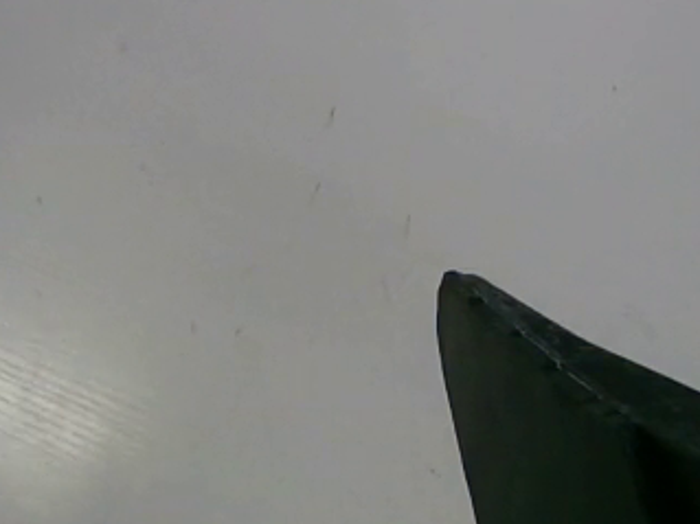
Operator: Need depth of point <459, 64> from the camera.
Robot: 0.617 m
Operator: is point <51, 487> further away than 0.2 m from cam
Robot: Yes
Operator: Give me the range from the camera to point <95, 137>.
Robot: 0.510 m
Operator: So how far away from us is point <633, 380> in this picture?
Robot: 0.100 m
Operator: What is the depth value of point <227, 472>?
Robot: 0.491 m
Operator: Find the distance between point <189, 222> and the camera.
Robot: 0.518 m
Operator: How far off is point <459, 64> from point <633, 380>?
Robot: 0.541 m
